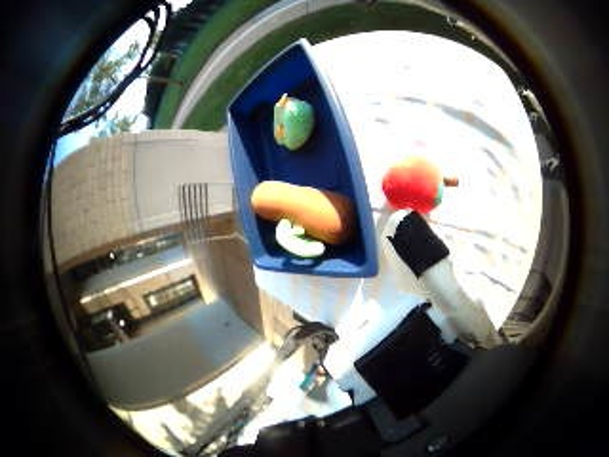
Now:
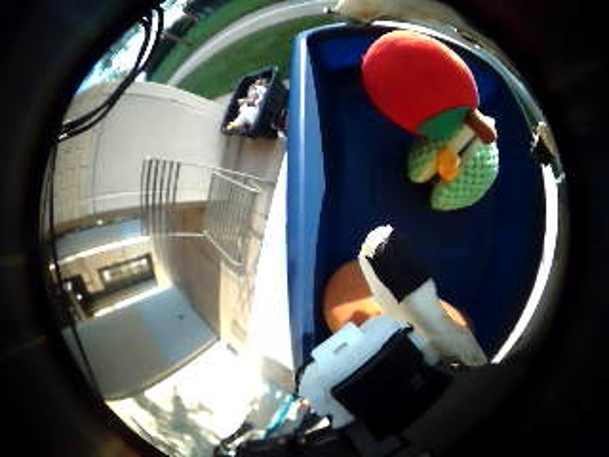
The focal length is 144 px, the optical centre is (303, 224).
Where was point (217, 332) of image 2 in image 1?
[262, 332]
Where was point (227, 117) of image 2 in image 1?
hidden
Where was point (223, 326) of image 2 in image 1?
[266, 326]
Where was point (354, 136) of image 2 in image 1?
[268, 136]
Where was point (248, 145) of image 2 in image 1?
hidden
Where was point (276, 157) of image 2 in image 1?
hidden
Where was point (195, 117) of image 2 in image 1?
[209, 148]
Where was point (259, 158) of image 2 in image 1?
hidden
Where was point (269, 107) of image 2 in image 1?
hidden
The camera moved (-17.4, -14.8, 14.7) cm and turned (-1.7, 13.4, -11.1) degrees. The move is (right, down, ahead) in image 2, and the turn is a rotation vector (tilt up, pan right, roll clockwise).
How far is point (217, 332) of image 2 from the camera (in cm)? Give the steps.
In image 1: (262, 332)
Lens distortion: too large to triangulate
Depth ~ 217.9 cm
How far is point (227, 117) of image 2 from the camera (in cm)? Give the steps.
In image 1: hidden, so can't triangulate
Depth ~ 87.8 cm
